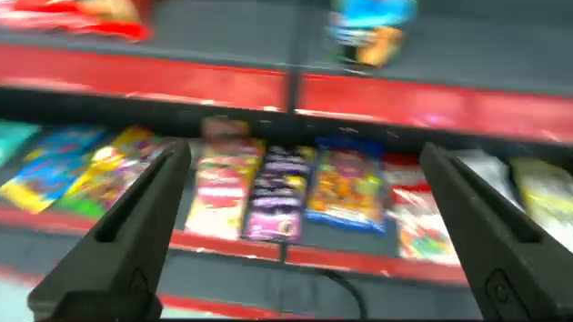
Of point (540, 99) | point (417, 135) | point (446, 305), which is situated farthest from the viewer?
point (446, 305)

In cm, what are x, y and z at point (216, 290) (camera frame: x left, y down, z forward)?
(21.4, 39.7, 90.8)

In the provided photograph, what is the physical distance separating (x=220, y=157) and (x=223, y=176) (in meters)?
0.06

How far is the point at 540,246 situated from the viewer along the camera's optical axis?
77 millimetres

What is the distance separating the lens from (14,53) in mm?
312

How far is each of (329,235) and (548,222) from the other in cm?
46.8

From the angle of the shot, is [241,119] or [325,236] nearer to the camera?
[325,236]

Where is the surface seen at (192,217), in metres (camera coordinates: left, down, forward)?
(0.198, 0.121, 0.629)

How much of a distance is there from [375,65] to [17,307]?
1.24 meters

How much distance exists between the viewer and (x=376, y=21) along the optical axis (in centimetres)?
25.0

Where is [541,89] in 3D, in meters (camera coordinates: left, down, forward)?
(-0.230, -0.064, 0.273)

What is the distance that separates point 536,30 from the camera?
35.7 centimetres

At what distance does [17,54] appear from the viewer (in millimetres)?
312

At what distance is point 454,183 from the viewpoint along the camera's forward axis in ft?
0.34

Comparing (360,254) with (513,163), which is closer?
(360,254)

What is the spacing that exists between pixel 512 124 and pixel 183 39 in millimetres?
335

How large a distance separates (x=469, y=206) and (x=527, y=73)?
0.924 ft

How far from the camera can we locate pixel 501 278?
0.08 m

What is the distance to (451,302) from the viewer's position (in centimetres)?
91.7

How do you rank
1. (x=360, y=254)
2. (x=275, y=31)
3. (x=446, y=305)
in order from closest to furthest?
1. (x=275, y=31)
2. (x=360, y=254)
3. (x=446, y=305)

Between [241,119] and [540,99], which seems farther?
[241,119]

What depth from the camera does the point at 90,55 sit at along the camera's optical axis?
1.000 feet

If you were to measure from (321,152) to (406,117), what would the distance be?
0.42 m
